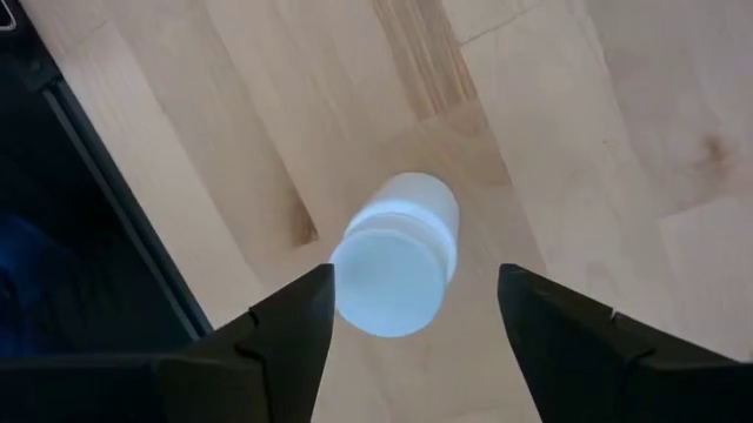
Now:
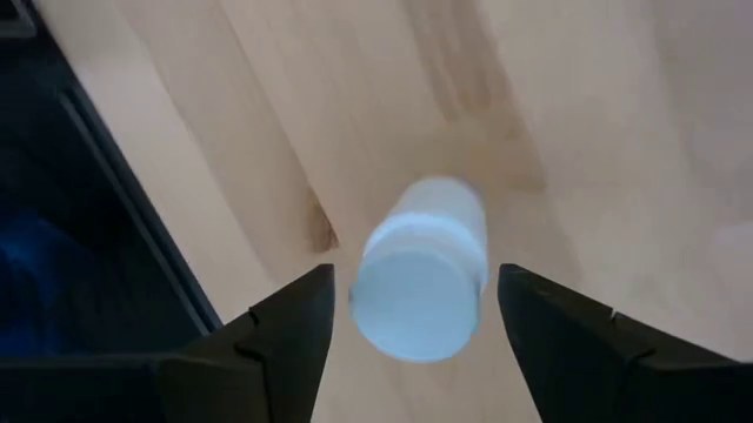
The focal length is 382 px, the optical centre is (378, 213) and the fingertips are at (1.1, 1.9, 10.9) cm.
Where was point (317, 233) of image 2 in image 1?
[297, 227]
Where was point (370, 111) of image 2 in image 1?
[348, 111]
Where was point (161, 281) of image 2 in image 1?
[147, 277]
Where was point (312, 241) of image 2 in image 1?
[292, 235]
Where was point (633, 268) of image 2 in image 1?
[591, 254]
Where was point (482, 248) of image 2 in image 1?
[454, 237]
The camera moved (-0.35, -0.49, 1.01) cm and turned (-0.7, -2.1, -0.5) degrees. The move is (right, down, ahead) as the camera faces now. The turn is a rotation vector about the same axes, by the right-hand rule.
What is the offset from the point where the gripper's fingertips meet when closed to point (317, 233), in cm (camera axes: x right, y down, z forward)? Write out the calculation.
Same point in image 1: (297, 227)
Lens distortion: small, but the parallax is too slight for a reliable depth
Depth by eye ≈ 18.0 cm
Right of the camera = (x - centre x) · depth / focal length = (317 - 378) · 18.0 / 382 = -2.9 cm
Down from the camera = (y - centre y) · depth / focal length = (233 - 213) · 18.0 / 382 = 0.9 cm
Offset = (right, down, depth) - fingertips = (-2.9, 0.9, 18.0) - (1.1, 1.9, 10.9) = (-4.0, -1.0, 7.1) cm
If I closed now, would that point be between the fingertips? no
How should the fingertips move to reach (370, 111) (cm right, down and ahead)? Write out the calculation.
Same point in image 1: (348, 111)
Lens distortion: small
Corrected for the turn = (348, 111) rotated by (0.7, 2.1, 0.5) degrees = (363, 106)
Disparity in x = 363 - 370 = -7 px, too small to triangulate
Depth by eye ≈ 15.6 cm
Right of the camera = (x - centre x) · depth / focal length = (370 - 378) · 15.6 / 382 = -0.3 cm
Down from the camera = (y - centre y) · depth / focal length = (111 - 213) · 15.6 / 382 = -4.2 cm
Offset = (right, down, depth) - fingertips = (-0.3, -4.2, 15.6) - (1.1, 1.9, 10.9) = (-1.4, -6.1, 4.7) cm
If I closed now, would that point be between the fingertips? no
